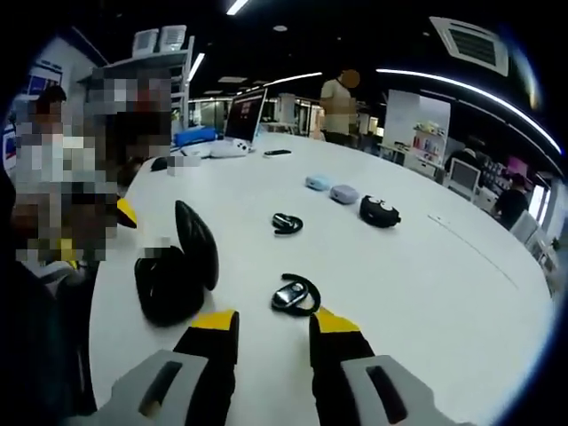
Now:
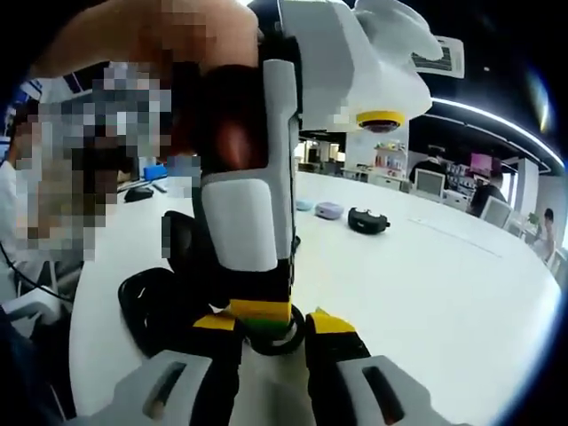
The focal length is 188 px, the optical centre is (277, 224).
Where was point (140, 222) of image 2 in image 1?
[162, 192]
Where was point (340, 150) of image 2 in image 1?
[379, 124]
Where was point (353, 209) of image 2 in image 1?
[367, 198]
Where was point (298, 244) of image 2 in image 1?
[300, 228]
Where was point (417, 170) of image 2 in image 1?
[454, 160]
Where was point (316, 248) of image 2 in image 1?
[317, 235]
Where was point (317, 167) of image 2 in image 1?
[355, 139]
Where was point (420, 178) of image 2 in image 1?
[455, 169]
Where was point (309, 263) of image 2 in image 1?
[304, 249]
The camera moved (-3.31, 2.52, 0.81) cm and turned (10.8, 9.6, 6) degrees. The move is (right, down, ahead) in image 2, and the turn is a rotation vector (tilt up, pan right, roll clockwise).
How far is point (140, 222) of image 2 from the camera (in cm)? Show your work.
Same point in image 1: (162, 192)
Lens distortion: too large to triangulate
Depth by eye ~ 28.2 cm
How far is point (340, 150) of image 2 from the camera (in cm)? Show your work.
Same point in image 1: (379, 124)
Lens distortion: too large to triangulate
Depth by eye ~ 518.0 cm
